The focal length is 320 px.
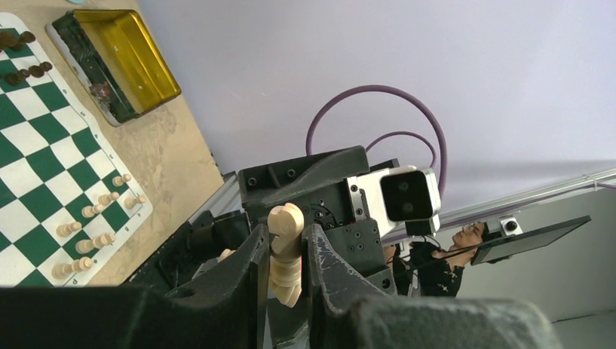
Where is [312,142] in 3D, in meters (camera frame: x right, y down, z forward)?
(0.011, -0.083, 0.831)

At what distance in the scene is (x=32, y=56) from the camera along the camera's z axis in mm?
438

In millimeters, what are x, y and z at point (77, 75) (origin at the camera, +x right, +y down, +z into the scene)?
(-355, -153, 495)

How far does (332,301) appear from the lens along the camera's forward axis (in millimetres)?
69

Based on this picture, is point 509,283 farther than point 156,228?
Yes

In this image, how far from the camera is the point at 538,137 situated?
0.760 metres

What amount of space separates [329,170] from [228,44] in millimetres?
647

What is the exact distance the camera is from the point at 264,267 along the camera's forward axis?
0.094m

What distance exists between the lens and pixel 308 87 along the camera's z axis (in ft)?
2.569

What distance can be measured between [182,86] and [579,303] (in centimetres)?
340.0

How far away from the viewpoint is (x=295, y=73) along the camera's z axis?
77.5cm

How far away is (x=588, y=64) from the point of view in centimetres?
69.4

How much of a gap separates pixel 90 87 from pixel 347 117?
1.732 feet

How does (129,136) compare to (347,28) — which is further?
(347,28)

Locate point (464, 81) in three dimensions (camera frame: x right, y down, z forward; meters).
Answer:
(0.356, -0.213, 0.736)

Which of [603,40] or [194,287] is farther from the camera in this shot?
[603,40]

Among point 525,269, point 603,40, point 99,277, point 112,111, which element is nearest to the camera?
point 99,277

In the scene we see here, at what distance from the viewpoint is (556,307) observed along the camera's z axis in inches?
105.48

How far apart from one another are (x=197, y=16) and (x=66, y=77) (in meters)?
0.369

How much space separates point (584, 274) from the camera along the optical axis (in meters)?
2.544

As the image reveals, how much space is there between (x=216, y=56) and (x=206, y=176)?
11.39 inches

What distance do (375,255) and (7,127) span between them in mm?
445

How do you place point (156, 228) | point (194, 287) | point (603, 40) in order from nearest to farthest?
point (194, 287), point (156, 228), point (603, 40)
